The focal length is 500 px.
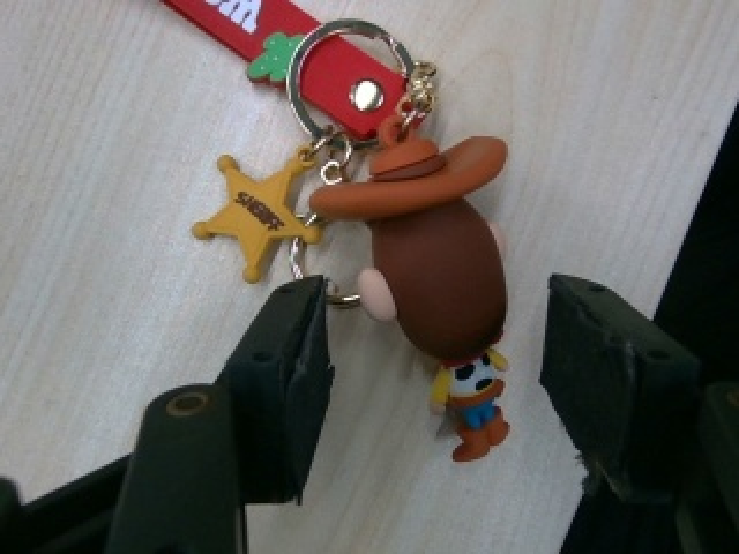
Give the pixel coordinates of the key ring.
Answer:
[347, 70]

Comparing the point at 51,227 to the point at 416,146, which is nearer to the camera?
the point at 416,146

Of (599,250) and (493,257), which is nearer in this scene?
(493,257)

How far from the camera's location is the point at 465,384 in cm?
10.6

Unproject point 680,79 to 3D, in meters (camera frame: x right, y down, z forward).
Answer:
(0.078, -0.050, 0.121)

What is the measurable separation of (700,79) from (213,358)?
0.454ft

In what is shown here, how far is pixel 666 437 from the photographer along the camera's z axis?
68 millimetres

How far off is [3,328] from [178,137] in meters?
0.06

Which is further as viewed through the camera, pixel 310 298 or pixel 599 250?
pixel 599 250

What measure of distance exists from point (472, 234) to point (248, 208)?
0.168ft

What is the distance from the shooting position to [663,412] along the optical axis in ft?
0.22

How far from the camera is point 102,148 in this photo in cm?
11.8

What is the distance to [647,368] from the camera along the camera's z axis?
6.6 cm

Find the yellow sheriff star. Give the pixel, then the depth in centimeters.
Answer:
(255, 215), 11.4 centimeters

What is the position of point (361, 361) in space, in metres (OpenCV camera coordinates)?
(-0.002, 0.020, 0.121)

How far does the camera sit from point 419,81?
4.31 inches

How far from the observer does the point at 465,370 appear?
0.348 ft

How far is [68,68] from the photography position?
11.8 centimetres

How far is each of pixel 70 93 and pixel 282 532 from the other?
0.11 meters
